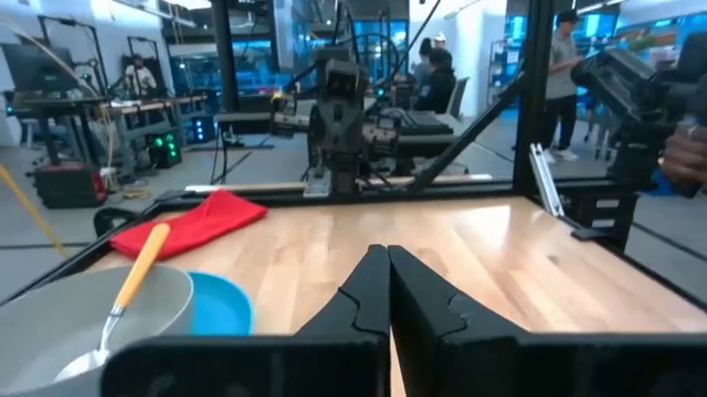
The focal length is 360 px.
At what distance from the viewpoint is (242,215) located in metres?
0.65

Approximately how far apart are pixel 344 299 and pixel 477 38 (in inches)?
198.78

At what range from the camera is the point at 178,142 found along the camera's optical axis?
5.18m

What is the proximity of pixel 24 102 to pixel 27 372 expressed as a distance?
4.86 metres

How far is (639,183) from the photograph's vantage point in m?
0.72

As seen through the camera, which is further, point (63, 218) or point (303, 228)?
point (63, 218)

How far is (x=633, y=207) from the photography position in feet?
2.38

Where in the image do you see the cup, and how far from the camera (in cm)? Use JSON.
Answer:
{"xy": [66, 314], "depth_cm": 33.0}

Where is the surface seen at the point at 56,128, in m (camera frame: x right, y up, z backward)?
(-3.631, 0.895, -4.290)

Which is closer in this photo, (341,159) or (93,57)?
(341,159)

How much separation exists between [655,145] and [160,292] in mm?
870

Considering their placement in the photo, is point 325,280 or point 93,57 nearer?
point 325,280

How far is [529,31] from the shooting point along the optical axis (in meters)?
0.63

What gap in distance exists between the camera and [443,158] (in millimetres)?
709

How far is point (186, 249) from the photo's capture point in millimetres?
541

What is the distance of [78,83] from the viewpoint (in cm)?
395.6

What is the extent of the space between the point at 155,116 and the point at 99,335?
5.50 metres

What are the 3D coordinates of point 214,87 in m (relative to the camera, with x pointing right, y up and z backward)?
(-2.070, 1.681, -5.219)
